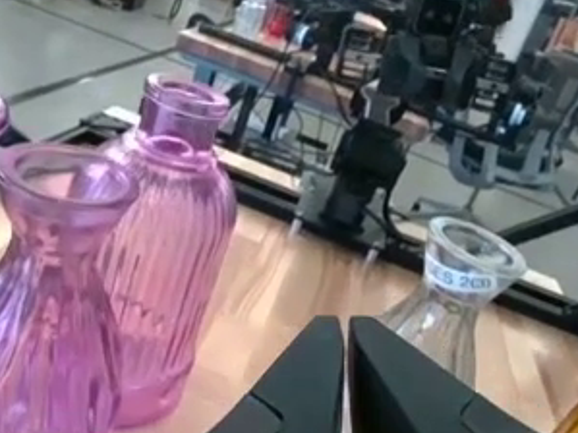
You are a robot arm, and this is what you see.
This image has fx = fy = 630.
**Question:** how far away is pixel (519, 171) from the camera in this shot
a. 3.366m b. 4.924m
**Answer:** a

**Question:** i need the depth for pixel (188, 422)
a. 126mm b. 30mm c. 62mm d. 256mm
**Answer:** d

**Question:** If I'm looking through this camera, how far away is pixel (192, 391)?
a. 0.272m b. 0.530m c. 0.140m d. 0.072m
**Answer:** a

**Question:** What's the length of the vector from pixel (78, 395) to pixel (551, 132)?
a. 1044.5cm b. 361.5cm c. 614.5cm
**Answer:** b

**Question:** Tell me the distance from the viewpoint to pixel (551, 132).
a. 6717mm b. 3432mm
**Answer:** b

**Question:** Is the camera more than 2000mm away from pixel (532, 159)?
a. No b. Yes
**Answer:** b

